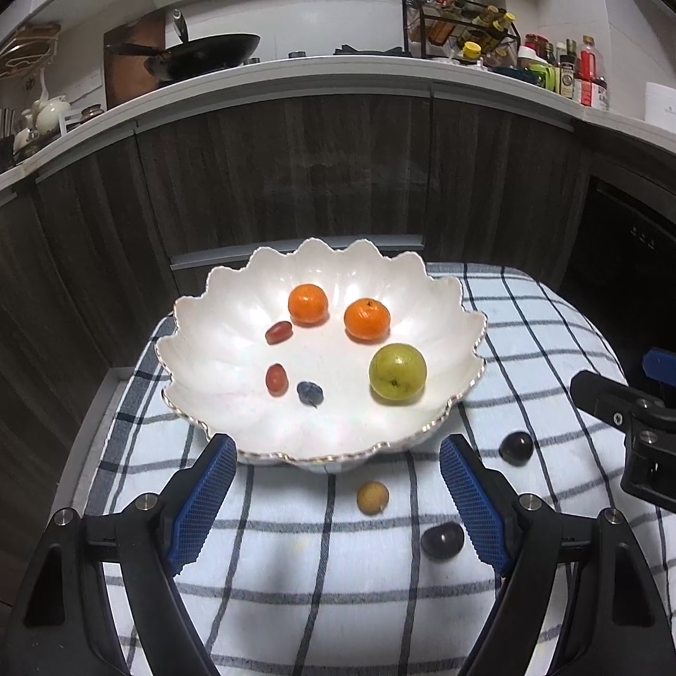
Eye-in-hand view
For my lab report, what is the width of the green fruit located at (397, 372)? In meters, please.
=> Just about 0.05 meters.
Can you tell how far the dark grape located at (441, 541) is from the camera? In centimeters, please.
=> That's 17 centimeters.
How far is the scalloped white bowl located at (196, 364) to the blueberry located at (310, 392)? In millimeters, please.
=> It comes to 108 millimeters.
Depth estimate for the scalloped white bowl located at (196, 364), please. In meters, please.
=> The camera is 0.27 meters from the scalloped white bowl located at (196, 364).
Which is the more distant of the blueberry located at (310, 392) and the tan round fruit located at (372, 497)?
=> Probably the blueberry.
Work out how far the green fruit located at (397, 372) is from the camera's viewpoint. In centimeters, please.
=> Estimated at 25 centimeters.
